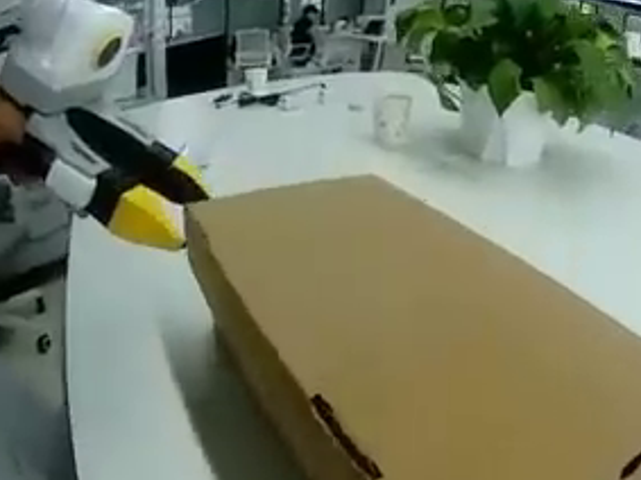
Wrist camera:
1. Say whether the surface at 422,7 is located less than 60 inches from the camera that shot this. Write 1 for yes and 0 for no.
1
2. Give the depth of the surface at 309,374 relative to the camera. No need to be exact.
6 inches
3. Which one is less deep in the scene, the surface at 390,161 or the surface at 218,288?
the surface at 218,288
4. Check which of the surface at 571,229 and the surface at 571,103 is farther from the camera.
the surface at 571,103
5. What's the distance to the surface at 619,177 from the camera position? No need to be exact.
27 inches
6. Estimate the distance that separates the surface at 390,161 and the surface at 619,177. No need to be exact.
15 inches
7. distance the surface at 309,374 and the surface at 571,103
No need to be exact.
25 inches
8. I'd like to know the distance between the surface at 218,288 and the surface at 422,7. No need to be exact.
24 inches
